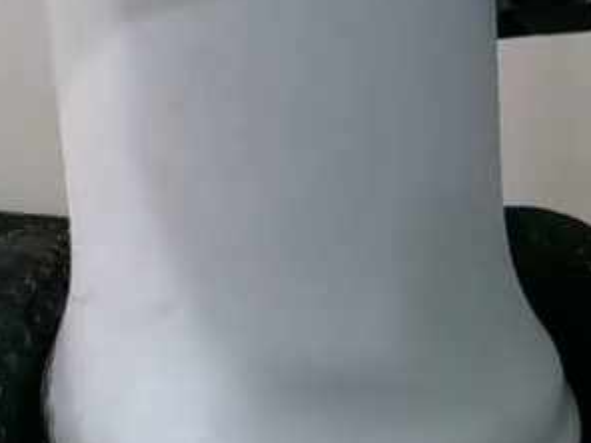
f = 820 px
> Do you think point 164,202 or point 580,236 is closer to the camera?
Point 164,202
> Along the viewing direction, how far away is point 98,112?
6.3 cm
> How far into the scene is point 62,344, counting from the camera?
6.7 cm
> Estimate depth: point 110,314.
6.3 cm
> I want to know how far point 226,232 is from the camera.
6.0 cm
> Next, the distance between point 580,236 and point 434,238.
2.9 cm
> What distance is point 434,238 from the camera at?
6.2 cm
> Kindly provide the distance between point 164,202 and point 62,344.
1.7 cm
